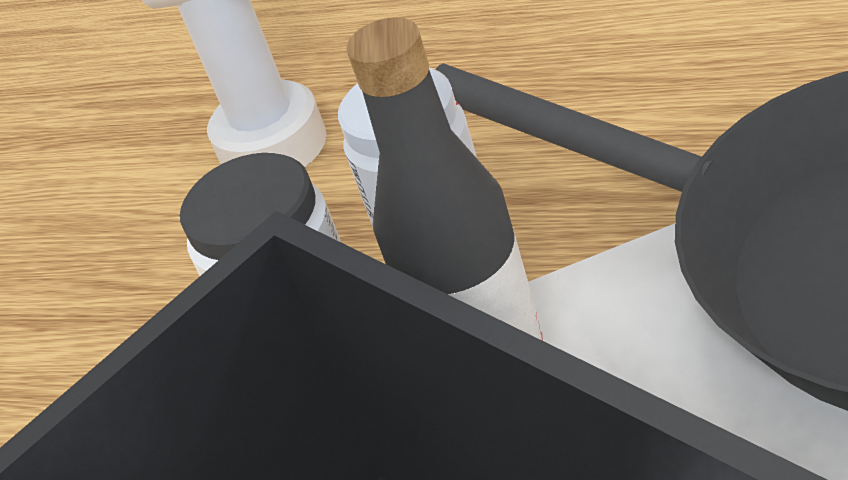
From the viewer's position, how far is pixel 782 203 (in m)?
0.738

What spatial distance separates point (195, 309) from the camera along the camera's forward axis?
0.543 meters

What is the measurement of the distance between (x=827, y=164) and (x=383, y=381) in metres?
0.311

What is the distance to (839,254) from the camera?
2.299ft

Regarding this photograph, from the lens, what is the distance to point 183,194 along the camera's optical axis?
88.8 cm

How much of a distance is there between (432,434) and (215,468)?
95mm

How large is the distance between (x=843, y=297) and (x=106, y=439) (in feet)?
1.218

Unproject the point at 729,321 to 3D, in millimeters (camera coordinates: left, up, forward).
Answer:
(-148, -39, 652)

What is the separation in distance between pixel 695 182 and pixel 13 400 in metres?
0.408

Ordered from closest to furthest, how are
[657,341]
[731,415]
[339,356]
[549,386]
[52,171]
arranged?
[549,386] < [339,356] < [731,415] < [657,341] < [52,171]

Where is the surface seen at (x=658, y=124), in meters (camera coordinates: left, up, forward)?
(-0.143, 0.070, 0.820)

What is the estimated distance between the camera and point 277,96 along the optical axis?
0.855m

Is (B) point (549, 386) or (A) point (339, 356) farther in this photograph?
(A) point (339, 356)

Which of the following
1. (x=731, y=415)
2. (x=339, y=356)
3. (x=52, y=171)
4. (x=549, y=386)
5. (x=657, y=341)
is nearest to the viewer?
(x=549, y=386)

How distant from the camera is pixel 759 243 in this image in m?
0.721

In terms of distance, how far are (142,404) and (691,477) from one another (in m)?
0.222

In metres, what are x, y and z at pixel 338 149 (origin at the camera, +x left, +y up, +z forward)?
(0.056, 0.059, 0.882)

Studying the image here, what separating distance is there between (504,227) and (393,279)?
8.4 cm

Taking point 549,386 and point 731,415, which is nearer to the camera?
point 549,386

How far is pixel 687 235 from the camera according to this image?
0.687m

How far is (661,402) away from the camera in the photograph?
17.61 inches

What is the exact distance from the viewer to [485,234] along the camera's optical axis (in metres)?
0.577

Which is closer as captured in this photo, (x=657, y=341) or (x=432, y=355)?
(x=432, y=355)
